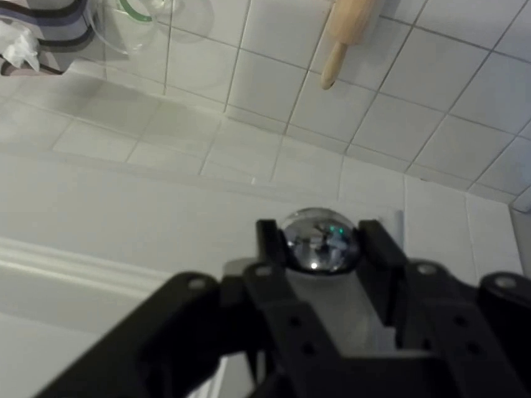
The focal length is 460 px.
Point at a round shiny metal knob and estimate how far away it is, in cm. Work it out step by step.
Position in the image: (318, 230)
Endpoints: (313, 208), (329, 274)
Apparent size = √((329 - 313)² + (274 - 208)²) = 68 px
True size ≈ 2.5 cm
Depth = focal length × true size / apparent size = 460 × 2.5 / 68 = 16.9 cm
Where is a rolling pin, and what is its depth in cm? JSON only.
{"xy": [348, 30], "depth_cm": 58.8}
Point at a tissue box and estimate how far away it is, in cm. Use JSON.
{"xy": [38, 0], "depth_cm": 61.3}
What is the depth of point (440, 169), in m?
0.790
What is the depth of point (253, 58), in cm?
72.0
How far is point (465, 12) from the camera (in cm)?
59.4
